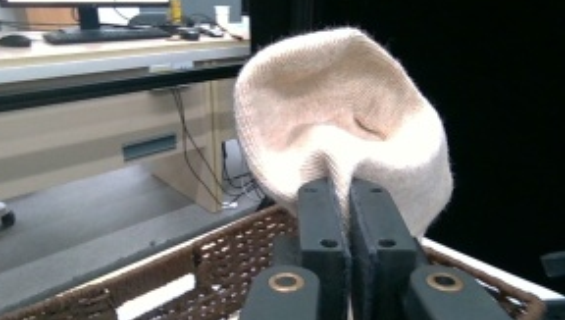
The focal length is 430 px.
Between pixel column 51, row 291 and pixel column 51, row 303, which is at greater depth? Answer: pixel column 51, row 291
Please tell me whether pixel column 177, row 34 or pixel column 85, row 105 is farther from the camera. Answer: pixel column 177, row 34
Distance from camera: which is greater, pixel column 477, row 205 or pixel column 154, row 191? Answer: pixel column 154, row 191
i need the depth for pixel column 2, row 114
Report lengths in cm. Leave out the unit. Answer: 131
What is the distance between pixel column 51, row 303 and pixel column 51, row 291, measured point to point, in cm? Leave out the unit. Answer: 134
What's the 3D distance pixel column 85, row 105 to pixel column 154, row 191, in cm? Leave out the unit. Answer: 78
